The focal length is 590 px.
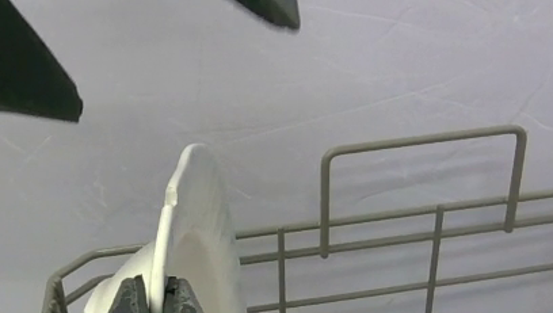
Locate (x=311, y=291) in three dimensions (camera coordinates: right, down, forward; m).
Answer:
(0.024, 0.097, 0.424)

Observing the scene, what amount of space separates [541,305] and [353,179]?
0.567 ft

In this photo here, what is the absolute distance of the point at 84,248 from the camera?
17.30 inches

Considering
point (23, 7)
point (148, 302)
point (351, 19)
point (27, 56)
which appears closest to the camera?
point (148, 302)

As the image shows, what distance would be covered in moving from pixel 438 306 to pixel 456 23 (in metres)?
0.20

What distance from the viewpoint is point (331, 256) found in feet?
1.36

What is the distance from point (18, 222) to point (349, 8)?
0.28 meters

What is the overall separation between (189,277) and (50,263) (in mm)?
313

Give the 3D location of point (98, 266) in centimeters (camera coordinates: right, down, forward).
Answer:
(-13.9, 8.6, 43.9)

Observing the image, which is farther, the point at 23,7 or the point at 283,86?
the point at 283,86

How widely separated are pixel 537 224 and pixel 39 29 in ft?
1.19

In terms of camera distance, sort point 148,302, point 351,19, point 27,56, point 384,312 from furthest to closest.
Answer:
1. point 384,312
2. point 351,19
3. point 27,56
4. point 148,302

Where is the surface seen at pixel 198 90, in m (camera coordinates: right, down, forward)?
(-0.055, -0.046, 0.412)

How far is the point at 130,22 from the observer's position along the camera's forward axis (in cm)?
38.9

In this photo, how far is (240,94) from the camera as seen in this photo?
1.369 ft

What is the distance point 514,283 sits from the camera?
46.2cm

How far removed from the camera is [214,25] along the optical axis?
0.40 metres

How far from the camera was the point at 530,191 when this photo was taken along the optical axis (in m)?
0.43

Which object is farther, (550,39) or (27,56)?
(550,39)

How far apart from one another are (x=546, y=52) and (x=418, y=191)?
0.401 ft

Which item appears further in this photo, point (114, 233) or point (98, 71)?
point (114, 233)

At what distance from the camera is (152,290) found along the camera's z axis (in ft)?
0.40

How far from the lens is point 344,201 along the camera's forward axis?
45.6 centimetres
